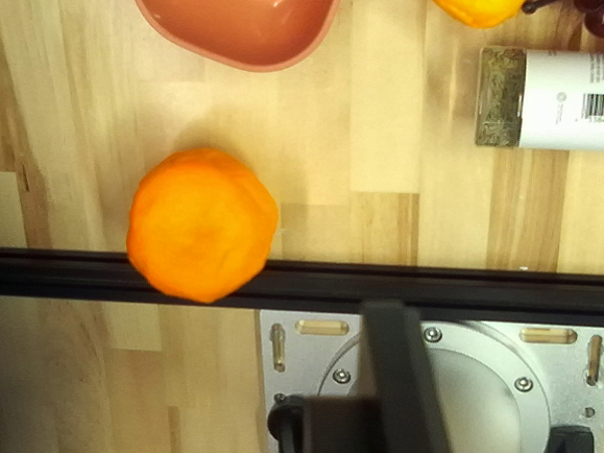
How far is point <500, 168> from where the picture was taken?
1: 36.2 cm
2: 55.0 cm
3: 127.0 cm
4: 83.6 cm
2: 55.0 cm

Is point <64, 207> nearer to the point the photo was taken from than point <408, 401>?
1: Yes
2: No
2: No

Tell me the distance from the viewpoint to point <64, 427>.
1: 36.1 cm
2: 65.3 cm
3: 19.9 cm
2: 65.3 cm

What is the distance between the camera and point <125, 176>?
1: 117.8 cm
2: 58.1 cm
2: 58.1 cm

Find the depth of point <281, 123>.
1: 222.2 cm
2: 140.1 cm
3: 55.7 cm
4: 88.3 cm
3: 55.7 cm

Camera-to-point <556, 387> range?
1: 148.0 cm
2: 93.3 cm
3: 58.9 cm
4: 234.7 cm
3: 58.9 cm

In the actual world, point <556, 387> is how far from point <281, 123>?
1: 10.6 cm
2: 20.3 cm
2: 20.3 cm

